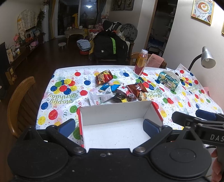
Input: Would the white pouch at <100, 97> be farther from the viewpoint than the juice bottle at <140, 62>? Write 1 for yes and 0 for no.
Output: 0
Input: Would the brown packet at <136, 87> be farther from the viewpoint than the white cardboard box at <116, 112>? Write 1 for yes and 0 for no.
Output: 1
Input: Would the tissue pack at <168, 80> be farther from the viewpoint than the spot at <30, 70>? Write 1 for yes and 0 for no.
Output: 0
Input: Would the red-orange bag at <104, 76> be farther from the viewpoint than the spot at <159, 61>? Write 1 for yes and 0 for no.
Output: 0
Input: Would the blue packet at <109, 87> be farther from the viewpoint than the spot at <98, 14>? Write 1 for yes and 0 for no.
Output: 0
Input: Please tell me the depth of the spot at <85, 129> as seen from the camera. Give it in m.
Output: Approximately 0.379 meters.
